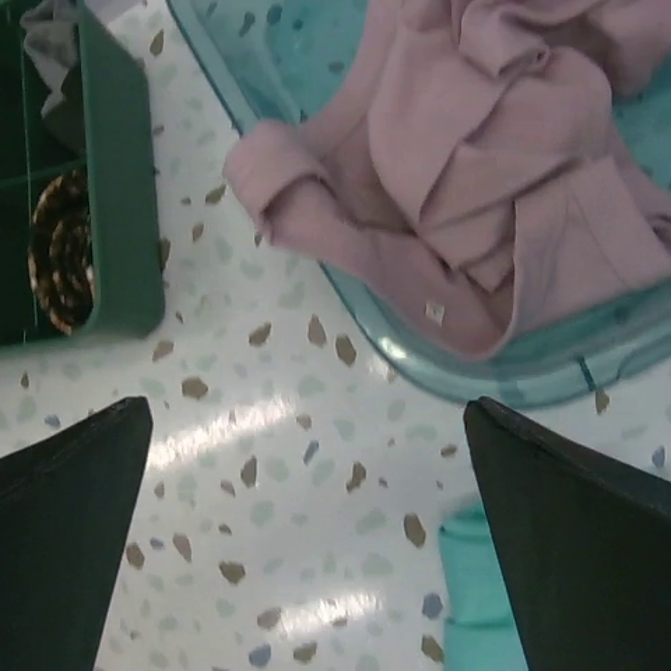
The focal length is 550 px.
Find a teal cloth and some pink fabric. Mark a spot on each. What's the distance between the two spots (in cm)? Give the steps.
Teal cloth: pixel (481, 642), depth ≈ 29.6 cm
Pink fabric: pixel (464, 178), depth ≈ 27.9 cm
Difference across the image ≈ 24.7 cm
Depth difference = 29.6 - 27.9 = 1.7 cm
Distance = sqrt(difference across the image^2 + depth difference^2) = sqrt(24.7^2 + 1.7^2) = 24.8 cm
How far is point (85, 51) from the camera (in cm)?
33.3
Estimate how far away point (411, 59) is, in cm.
29.3
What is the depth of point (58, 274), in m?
0.352
